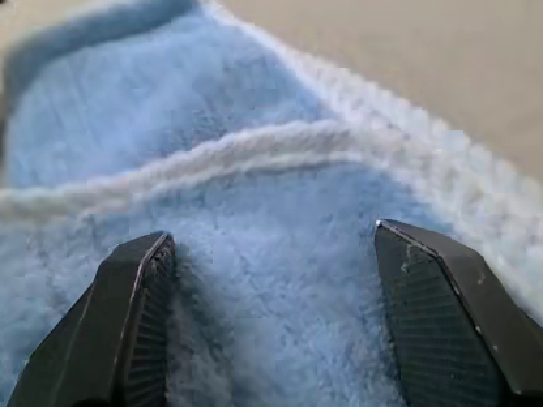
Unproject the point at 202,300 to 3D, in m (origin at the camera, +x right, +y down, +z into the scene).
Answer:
(-0.013, 0.018, 0.096)

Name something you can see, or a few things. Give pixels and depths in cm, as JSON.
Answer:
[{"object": "terry cloth", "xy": [260, 241], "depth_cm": 10.6}]

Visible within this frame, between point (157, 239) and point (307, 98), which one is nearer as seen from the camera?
point (157, 239)

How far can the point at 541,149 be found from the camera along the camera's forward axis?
0.124m

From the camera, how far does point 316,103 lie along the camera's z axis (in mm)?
131

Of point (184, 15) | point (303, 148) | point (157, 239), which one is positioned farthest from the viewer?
point (184, 15)

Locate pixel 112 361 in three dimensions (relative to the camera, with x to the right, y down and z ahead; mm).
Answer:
(-20, 20, 62)

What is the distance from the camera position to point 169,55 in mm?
163

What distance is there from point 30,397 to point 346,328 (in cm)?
5.3

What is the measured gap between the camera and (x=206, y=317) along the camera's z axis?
94mm

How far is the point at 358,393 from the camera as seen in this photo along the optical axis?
8.3cm

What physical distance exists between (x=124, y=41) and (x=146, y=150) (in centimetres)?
7.3

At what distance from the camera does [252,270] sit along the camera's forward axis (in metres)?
0.101

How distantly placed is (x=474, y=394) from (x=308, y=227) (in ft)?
0.162

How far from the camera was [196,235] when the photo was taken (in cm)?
10.7

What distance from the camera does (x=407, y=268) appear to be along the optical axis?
0.084 m
